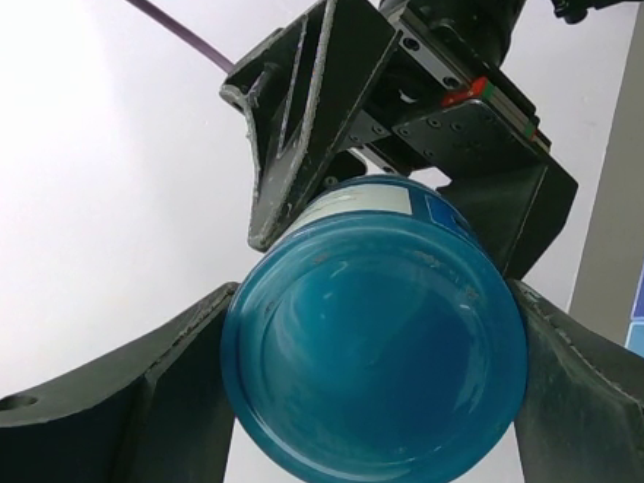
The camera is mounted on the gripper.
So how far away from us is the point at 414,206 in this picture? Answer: 126 millimetres.
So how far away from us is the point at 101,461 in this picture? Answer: 73 millimetres.
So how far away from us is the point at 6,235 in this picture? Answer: 518 millimetres.
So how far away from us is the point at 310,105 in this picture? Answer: 163 millimetres.
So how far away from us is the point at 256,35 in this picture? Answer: 581 millimetres.
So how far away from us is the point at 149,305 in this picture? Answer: 523 millimetres.
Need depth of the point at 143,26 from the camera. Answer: 571 millimetres.
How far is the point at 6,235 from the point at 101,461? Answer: 510 millimetres.
